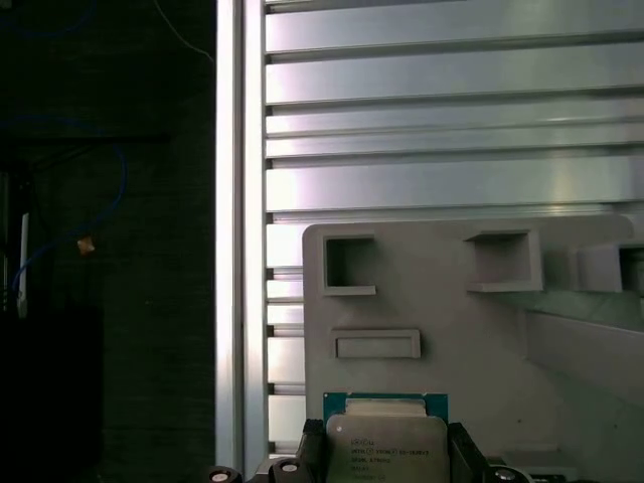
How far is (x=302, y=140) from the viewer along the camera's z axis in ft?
0.945

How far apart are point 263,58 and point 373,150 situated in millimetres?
107

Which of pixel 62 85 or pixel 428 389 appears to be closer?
pixel 428 389

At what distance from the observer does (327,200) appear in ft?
0.929

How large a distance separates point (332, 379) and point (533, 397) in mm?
130

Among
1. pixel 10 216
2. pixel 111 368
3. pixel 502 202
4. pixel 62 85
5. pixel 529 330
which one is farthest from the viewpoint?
pixel 62 85

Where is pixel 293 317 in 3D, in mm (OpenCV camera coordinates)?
(-21, 50, 279)

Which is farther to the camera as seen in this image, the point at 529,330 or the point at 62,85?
the point at 62,85

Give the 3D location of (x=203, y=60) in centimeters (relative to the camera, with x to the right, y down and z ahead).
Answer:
(-35.9, -55.9, 119.1)

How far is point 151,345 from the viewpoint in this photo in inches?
44.98

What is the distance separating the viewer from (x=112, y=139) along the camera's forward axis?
1110 mm

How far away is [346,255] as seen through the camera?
10.71 inches

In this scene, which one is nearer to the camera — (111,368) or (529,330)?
(529,330)

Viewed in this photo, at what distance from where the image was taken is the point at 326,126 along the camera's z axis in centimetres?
28.7

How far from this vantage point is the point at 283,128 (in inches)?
11.41

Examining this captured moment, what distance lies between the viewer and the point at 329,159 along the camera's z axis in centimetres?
28.7

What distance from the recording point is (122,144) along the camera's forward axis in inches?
47.16

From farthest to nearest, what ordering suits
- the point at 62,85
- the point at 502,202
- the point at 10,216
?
1. the point at 62,85
2. the point at 10,216
3. the point at 502,202

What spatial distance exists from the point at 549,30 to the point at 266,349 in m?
0.300

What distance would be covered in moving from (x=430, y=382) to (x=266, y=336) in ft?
0.377

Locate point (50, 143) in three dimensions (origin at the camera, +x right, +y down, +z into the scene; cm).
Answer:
(-79.8, -30.2, 115.5)

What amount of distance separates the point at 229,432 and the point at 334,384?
3.23 inches

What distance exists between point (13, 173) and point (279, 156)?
3.768ft
